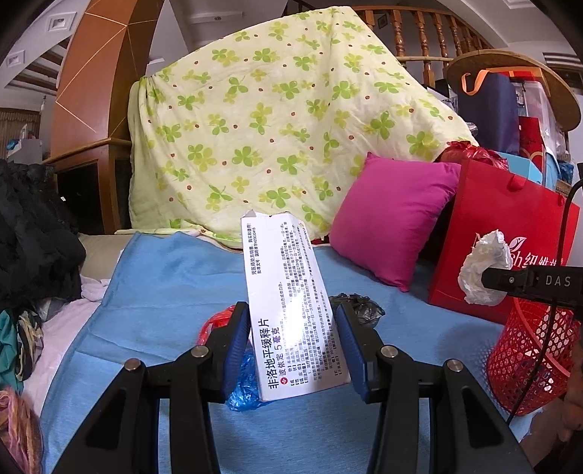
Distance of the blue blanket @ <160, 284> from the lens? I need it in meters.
0.505
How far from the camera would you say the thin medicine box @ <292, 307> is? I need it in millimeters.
108
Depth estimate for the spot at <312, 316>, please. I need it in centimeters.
10.7
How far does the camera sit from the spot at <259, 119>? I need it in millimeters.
931
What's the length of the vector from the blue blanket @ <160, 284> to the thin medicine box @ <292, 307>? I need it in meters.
0.523
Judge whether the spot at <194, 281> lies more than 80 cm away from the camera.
nope
